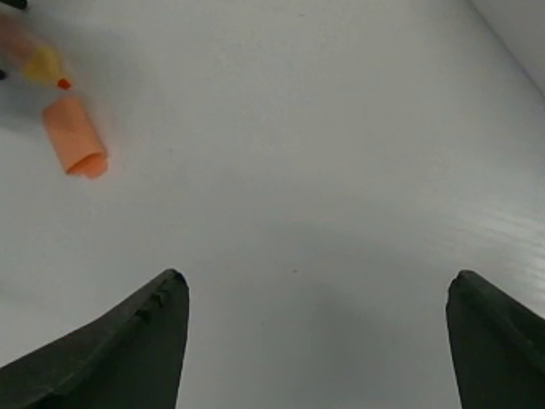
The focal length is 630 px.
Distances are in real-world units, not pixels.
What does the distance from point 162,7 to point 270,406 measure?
0.220m

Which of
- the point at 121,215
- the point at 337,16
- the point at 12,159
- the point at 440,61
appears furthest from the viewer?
the point at 12,159

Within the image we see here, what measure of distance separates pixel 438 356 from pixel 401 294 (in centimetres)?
3.3

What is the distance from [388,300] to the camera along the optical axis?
0.294 metres

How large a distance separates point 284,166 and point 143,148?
81 mm

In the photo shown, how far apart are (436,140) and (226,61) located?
0.119 m

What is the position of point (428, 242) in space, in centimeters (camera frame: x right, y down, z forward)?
(7.3, 1.8, 29.1)

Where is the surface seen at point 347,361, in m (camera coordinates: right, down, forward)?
(0.035, 0.074, 0.297)

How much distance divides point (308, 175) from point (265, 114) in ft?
0.132

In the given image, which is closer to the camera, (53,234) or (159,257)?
(159,257)

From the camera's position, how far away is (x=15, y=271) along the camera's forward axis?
364mm

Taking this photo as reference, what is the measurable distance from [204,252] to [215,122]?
0.223 ft

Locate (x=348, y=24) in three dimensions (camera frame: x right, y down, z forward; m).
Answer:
(0.039, -0.091, 0.316)

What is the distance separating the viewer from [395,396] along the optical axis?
288 mm

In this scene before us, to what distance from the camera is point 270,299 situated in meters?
0.313

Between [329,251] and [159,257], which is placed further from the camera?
[159,257]

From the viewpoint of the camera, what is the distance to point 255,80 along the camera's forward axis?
0.330 meters

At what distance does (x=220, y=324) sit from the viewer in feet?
1.049

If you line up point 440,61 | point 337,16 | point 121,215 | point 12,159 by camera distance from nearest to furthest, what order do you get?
point 440,61, point 337,16, point 121,215, point 12,159

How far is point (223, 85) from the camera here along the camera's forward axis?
335mm

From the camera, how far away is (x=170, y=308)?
0.133 meters

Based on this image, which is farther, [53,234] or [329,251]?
[53,234]

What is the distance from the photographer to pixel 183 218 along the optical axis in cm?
33.4
